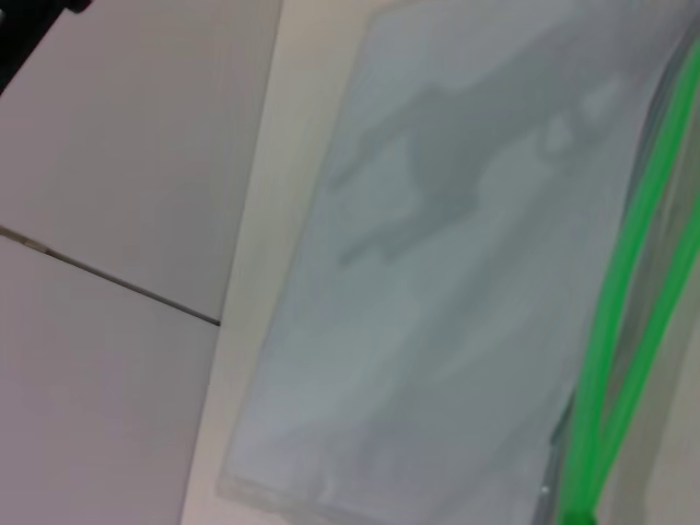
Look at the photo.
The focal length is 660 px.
**At which pixel can you see the bag, and how far away, in cm?**
438,273, 32.6 cm

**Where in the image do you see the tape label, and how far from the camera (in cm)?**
not in view

**Is the surface at 114,374 set back farther from the camera than the surface at 583,124? True or false?**
true

**Using depth, how far is the surface at 123,72 from the surface at 137,28 in cm? Just the number.**
3.5

